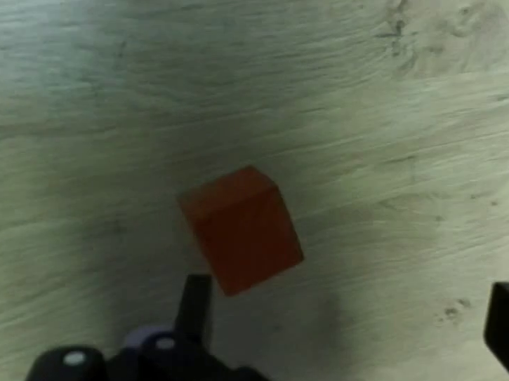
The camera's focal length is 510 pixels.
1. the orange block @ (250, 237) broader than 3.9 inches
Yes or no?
no
